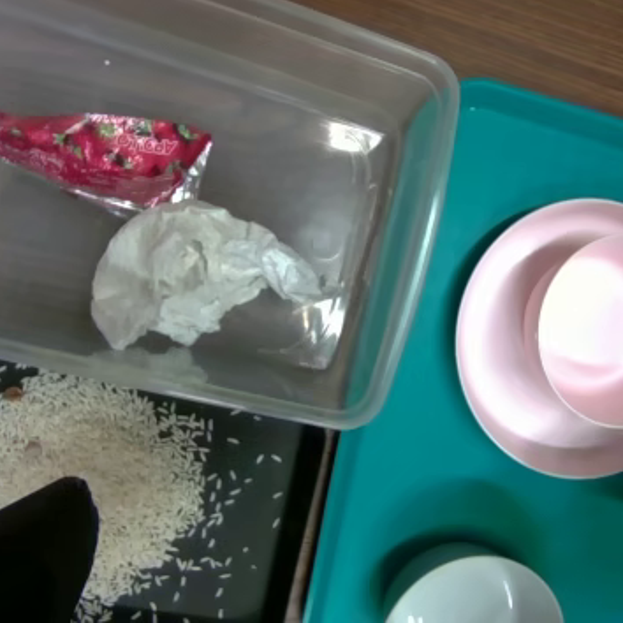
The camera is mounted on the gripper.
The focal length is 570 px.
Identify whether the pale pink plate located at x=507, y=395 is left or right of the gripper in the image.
right
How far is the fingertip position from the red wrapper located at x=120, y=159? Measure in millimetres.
about 290 mm
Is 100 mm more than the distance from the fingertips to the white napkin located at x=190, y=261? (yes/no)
no
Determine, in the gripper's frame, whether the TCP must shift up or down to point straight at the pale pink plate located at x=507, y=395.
down
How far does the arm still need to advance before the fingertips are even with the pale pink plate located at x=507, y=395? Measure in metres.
about 0.248 m
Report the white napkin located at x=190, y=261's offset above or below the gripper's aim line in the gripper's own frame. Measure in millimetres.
down: 42 mm
